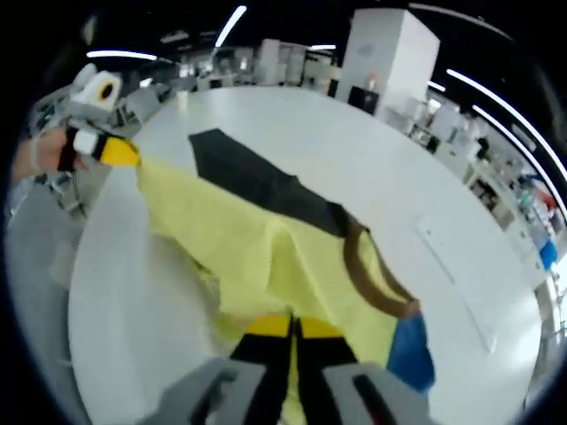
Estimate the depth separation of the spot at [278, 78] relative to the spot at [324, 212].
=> 376.3 centimetres.
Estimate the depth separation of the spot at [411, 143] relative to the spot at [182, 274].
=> 47.0 centimetres.
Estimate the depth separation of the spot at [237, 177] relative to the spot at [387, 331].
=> 13.3 centimetres.
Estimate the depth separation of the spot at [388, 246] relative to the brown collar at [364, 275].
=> 4.3 centimetres.
